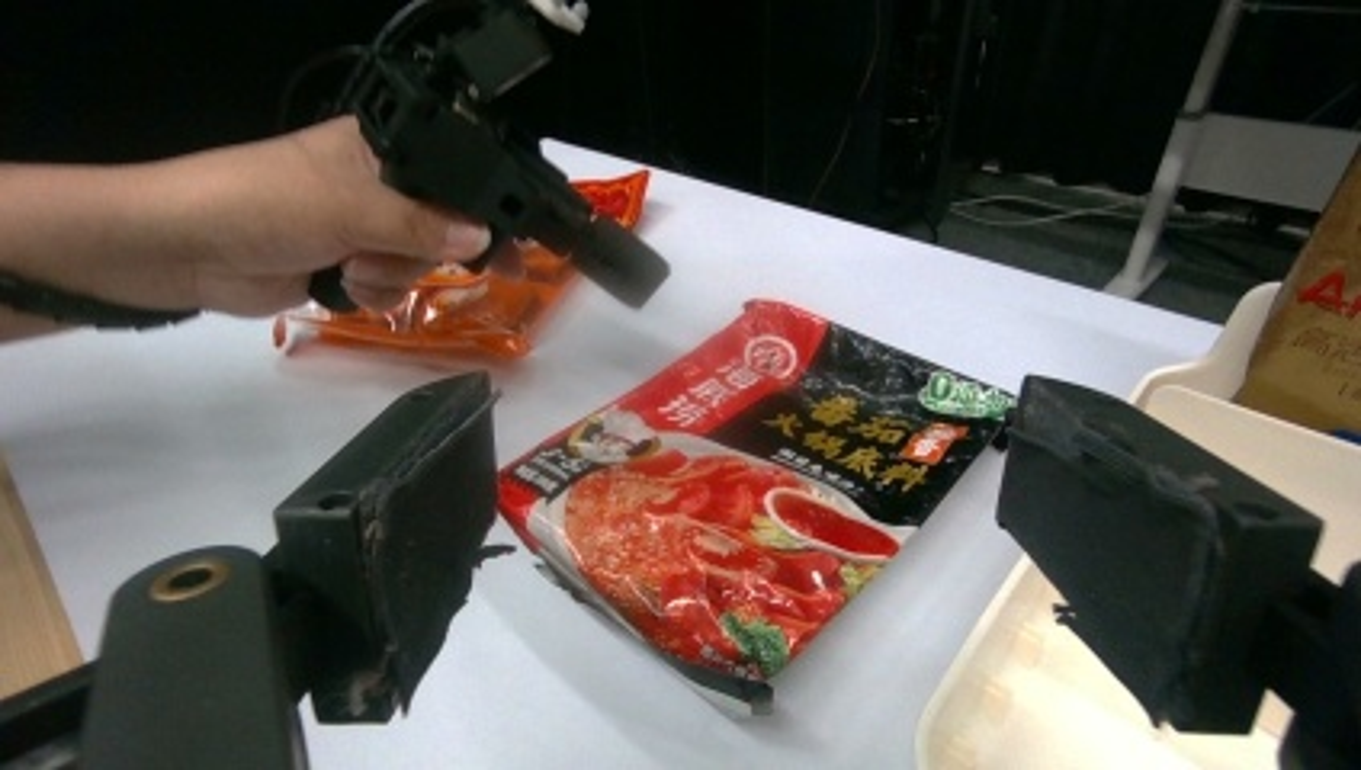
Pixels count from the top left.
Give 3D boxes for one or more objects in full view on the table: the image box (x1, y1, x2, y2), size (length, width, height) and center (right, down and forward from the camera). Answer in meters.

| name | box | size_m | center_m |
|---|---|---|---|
| red black food packet | [498, 302, 1014, 712] | [0.191, 0.143, 0.039] | [0.031, 0.033, 0.299] |

